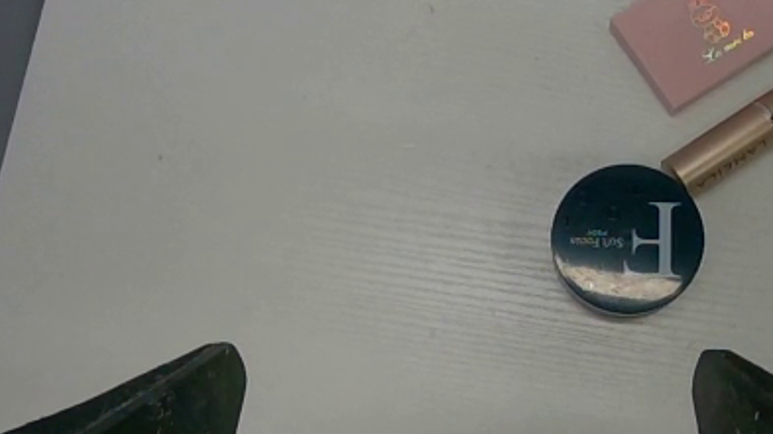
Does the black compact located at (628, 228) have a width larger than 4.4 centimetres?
Yes.
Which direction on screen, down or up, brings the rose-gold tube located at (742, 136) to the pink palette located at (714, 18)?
Up.
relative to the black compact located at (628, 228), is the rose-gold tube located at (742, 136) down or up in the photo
Up.
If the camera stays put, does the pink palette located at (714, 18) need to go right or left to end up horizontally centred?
Left.
